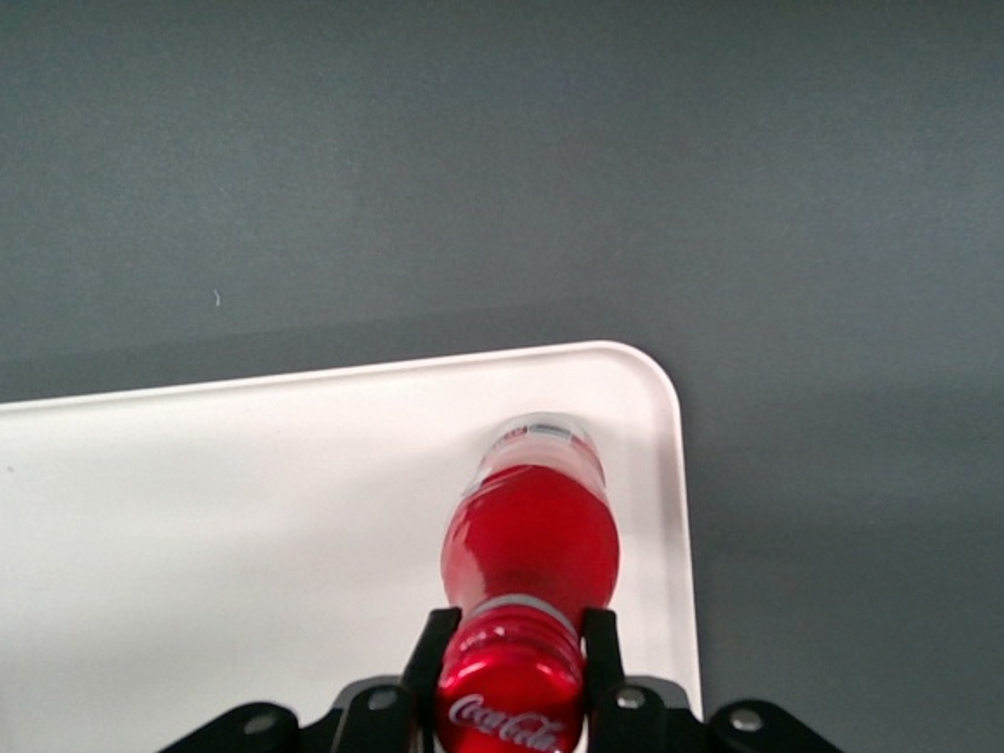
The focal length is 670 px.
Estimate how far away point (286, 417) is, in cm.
30.1
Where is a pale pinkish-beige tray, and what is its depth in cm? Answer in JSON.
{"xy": [255, 519], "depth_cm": 30.9}
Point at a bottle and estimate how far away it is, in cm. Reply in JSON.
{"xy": [529, 543], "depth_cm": 17.4}
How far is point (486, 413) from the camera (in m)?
0.299
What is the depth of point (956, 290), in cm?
28.8
